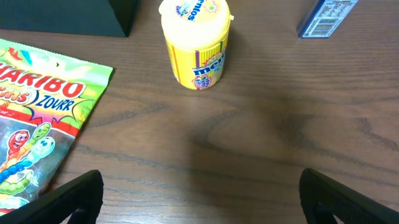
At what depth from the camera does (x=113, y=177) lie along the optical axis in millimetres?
198

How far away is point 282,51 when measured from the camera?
0.248 metres

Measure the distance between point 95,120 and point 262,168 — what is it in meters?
0.182

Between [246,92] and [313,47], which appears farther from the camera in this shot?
[313,47]

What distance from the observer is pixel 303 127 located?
211mm

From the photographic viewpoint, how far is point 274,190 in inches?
7.45

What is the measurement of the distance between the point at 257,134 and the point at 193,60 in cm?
10.2

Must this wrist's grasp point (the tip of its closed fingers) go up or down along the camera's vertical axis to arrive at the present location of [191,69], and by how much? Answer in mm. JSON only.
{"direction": "up", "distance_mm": 73}

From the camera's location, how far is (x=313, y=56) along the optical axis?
0.244m

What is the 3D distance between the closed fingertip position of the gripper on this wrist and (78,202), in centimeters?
5.0

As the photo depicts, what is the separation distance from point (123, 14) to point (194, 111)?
0.491 feet

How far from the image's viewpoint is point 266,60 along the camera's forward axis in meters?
0.244

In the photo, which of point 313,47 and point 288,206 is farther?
point 313,47

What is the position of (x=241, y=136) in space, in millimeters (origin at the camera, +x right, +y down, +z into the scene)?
(46, 26, 209)

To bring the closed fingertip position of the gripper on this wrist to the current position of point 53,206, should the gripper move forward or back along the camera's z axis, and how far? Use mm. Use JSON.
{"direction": "back", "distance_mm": 28}

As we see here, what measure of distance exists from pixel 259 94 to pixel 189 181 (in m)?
0.121

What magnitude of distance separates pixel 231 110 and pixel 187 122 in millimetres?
49

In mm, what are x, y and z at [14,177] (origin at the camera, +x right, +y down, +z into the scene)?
(-164, 59, 180)

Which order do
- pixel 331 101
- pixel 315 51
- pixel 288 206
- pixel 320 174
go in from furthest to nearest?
pixel 315 51, pixel 331 101, pixel 288 206, pixel 320 174

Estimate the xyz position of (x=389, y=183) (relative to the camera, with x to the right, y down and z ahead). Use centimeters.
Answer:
(18.0, 6.8, 18.8)

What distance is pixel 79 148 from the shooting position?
0.210 metres

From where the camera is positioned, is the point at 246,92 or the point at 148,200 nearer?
the point at 148,200

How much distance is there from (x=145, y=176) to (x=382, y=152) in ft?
0.770

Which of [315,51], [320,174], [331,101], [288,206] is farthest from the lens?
[315,51]

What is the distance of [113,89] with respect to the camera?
0.770 feet

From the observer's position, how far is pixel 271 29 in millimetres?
262

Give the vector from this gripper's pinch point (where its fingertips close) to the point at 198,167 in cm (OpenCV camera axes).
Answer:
(0.0, 2.0, 10.4)
